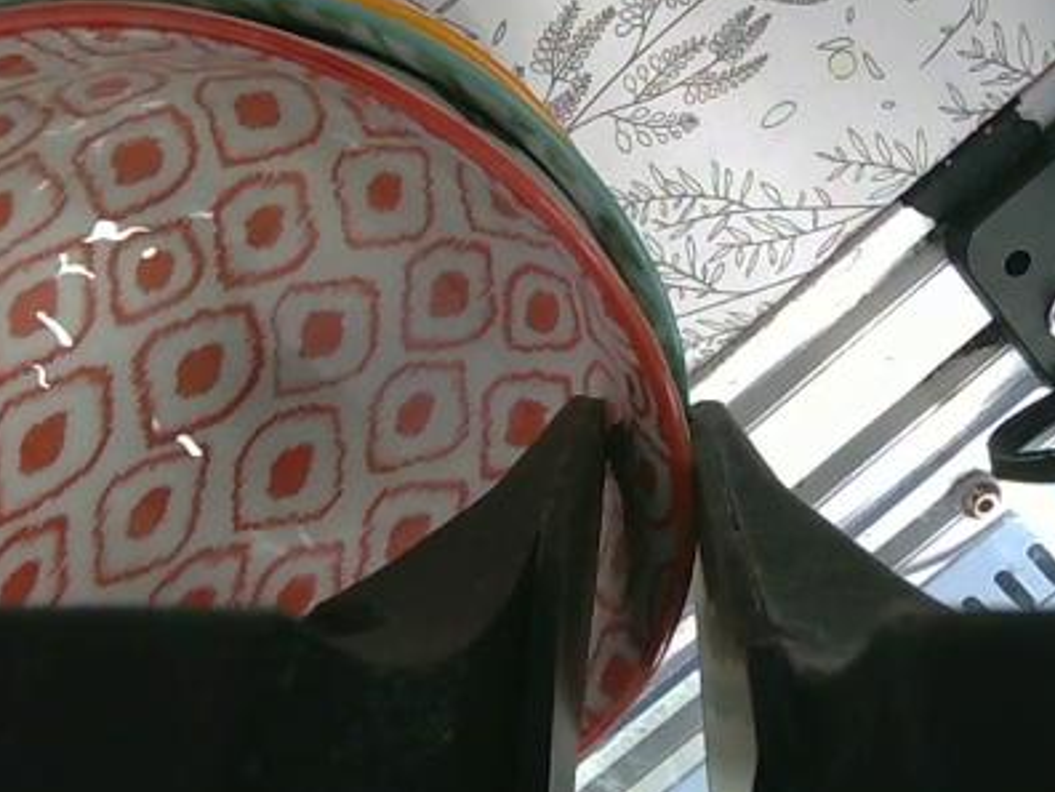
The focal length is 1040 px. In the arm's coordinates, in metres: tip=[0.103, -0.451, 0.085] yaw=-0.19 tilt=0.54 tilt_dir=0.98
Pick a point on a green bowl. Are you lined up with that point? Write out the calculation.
Green bowl: pixel (297, 9)
Spot straight below the gripper: (641, 417)
Offset right in the picture ≈ -0.041 m
Offset up in the picture ≈ 0.056 m
Picture right, in the arm's axes = (cos(yaw), sin(yaw)) = (cos(-0.19), sin(-0.19)) = (0.982, -0.189)
Picture up, in the arm's axes = (-sin(yaw), cos(yaw)) = (0.189, 0.982)
Move = offset right · picture right + offset up · picture up = -0.041 · (0.982, -0.189) + 0.056 · (0.189, 0.982) = (-0.030, 0.063) m
Goal = tip + move = (0.103, -0.451) + (-0.030, 0.063) = (0.073, -0.388) m
Distance to move = √((-0.030)² + 0.063²) = 0.070 m
Lined up (within 0.02 m)? 0.070 ≥ 0.02, so no
